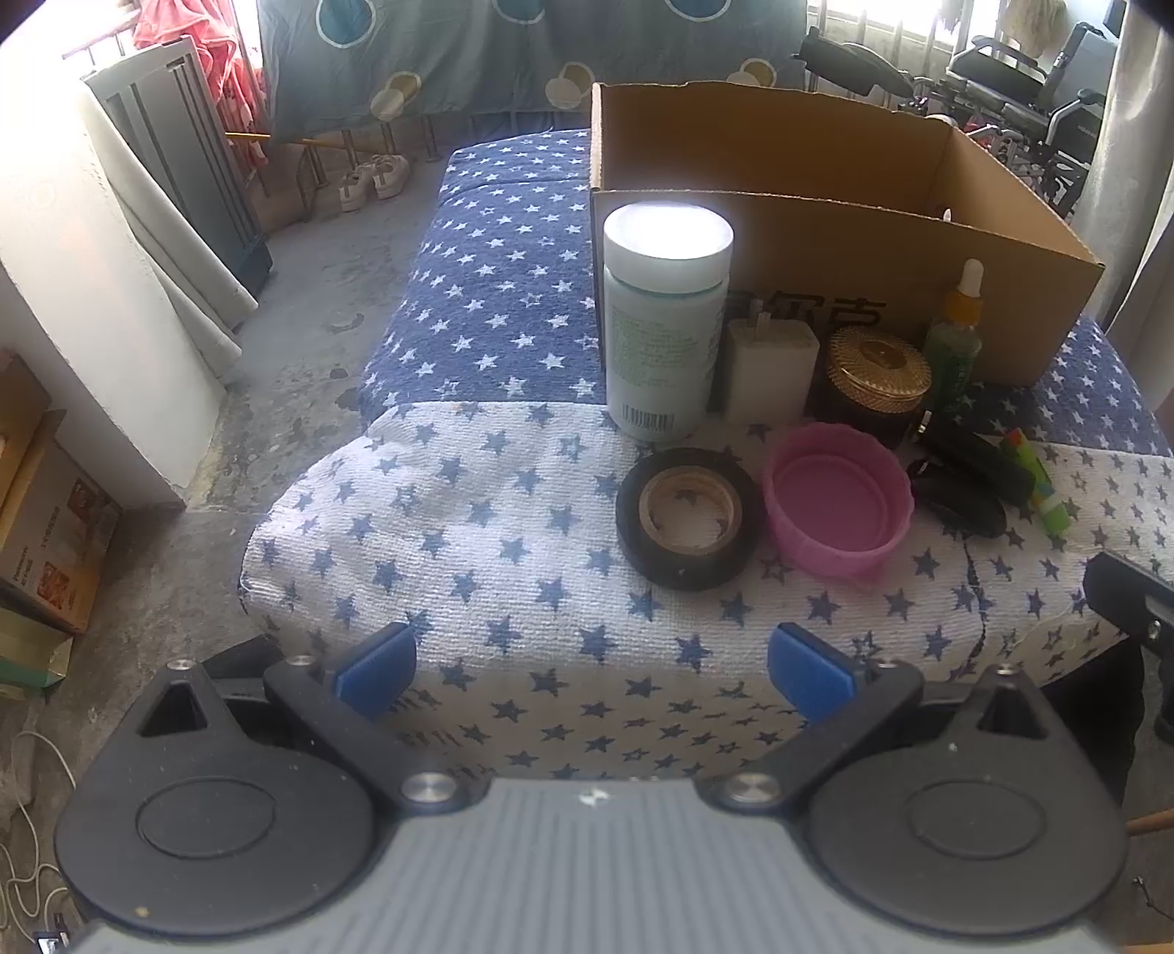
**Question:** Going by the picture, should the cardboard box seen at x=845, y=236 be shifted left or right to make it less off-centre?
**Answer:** Left

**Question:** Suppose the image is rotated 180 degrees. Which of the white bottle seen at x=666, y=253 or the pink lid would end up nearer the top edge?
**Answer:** The pink lid

